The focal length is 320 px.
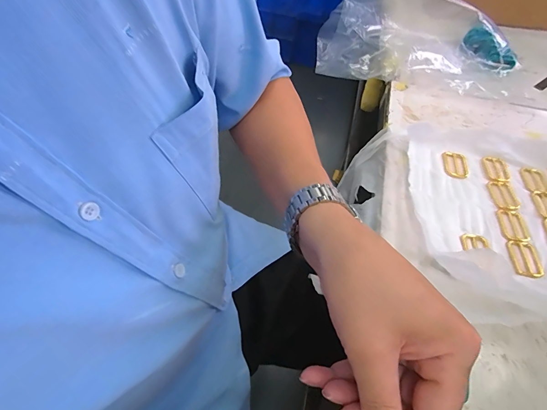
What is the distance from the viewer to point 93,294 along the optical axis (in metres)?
0.20

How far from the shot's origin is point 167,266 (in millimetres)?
246

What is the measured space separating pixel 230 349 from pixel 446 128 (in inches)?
16.76

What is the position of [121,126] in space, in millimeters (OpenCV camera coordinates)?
(-87, -45, 185)

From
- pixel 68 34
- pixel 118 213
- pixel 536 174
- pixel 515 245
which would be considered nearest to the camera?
pixel 68 34

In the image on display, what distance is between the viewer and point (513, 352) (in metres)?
0.31

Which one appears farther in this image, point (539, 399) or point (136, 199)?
point (539, 399)

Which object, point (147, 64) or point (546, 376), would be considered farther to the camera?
point (546, 376)

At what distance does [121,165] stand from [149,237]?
5.6 cm

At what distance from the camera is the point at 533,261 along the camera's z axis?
0.37 meters

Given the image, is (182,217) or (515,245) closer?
(182,217)

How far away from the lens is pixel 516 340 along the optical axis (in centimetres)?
31.6

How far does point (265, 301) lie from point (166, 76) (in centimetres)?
30.5

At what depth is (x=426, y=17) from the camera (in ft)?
2.37

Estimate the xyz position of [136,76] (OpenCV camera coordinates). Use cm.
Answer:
(-7.7, -7.3, 18.4)

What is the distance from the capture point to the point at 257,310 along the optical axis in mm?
416

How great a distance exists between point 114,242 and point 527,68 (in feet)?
2.64

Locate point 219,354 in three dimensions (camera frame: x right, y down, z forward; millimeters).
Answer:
(-60, 168, 364)

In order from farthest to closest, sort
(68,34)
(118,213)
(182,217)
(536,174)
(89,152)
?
(536,174) > (182,217) > (118,213) > (89,152) > (68,34)

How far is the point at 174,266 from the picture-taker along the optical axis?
0.825 feet

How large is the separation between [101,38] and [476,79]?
2.039 feet

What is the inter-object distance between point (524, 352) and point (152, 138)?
38.2 cm

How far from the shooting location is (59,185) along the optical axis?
17.1cm
